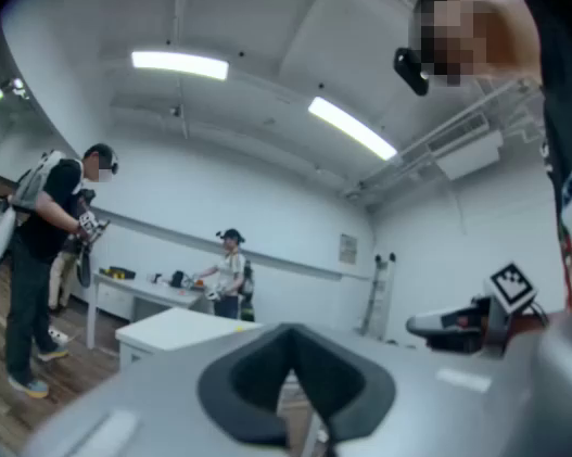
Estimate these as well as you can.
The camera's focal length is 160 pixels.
Please estimate how far the surface at column 316, row 207 lies from the surface at column 385, row 328. Give it in feet. No need to be exact. Answer in a sentence. -> It's about 8 ft.
Using depth, how far is the surface at column 212, row 229 from the surface at column 419, row 265 in feet? No need to be exact. Answer in a sentence. -> The distance is about 11 ft.
what is distance of the surface at column 419, row 265 to the camera
Give it in feet. No need to be exact. Tell me briefly. -> Close to 7 ft.
Checking: how far is the surface at column 212, row 229 from my camera right now in feet? No need to be exact. Tell me briefly. -> Roughly 7 ft.
Depth reading at the surface at column 290, row 97 in feet? No need to be exact. Tell me briefly. -> 6 ft from the camera.
Depth of the surface at column 385, row 328 from the viewer in feet? No need to be exact. Tell me briefly. -> Somewhere near 8 ft.
